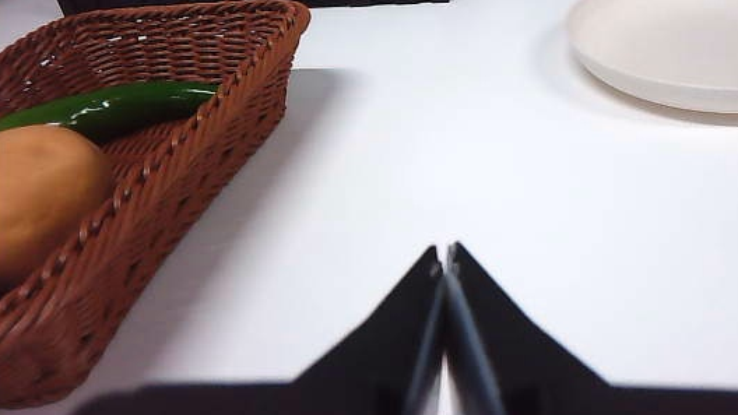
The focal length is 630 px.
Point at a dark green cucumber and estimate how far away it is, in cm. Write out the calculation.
Pixel: (106, 106)
Edges: (97, 91), (108, 139)
Size in the image = sqrt((108 - 97)**2 + (139 - 91)**2) = 49 px
True size ~ 3.0 cm
Distance = focal length * true size / size in the image = 630 * 3.0 / 49 = 38.6 cm
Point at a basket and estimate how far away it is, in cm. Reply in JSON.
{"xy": [253, 94], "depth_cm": 34.4}
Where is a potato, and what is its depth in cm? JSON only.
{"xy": [37, 200], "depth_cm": 26.3}
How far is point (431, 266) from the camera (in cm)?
11.5
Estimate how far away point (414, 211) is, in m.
0.33
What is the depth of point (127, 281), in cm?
27.4
